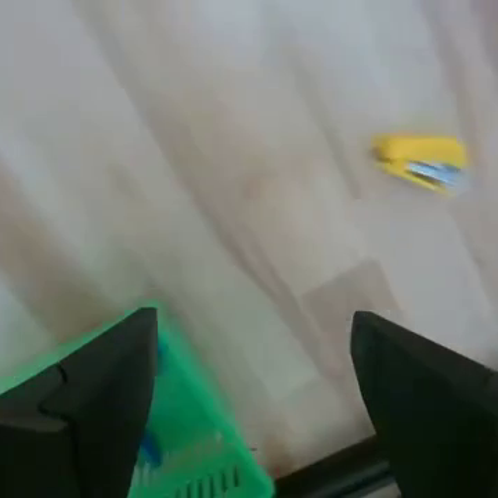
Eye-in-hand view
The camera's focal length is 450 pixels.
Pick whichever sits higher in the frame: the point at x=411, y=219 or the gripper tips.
The point at x=411, y=219 is higher in the frame.
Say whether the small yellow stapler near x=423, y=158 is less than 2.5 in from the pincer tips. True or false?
False.
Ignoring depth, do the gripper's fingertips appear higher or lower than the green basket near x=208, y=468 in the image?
In the image, the gripper's fingertips appear higher than the green basket near x=208, y=468.
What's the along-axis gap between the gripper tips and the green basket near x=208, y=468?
The remaining forward travel before the fingers are even with the green basket near x=208, y=468 is 3.4 in.
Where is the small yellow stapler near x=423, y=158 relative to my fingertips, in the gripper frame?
The TCP reaches the small yellow stapler near x=423, y=158 after a tool-frame translation of 3.3 in right, 1.0 in up and 4.3 in forward.
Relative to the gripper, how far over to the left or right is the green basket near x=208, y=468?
Compared with the fingertips, the green basket near x=208, y=468 sits off to the side by 0.5 in left.
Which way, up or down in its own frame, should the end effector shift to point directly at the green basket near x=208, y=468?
In the gripper's frame, the vertical direction toward the green basket near x=208, y=468 is down.
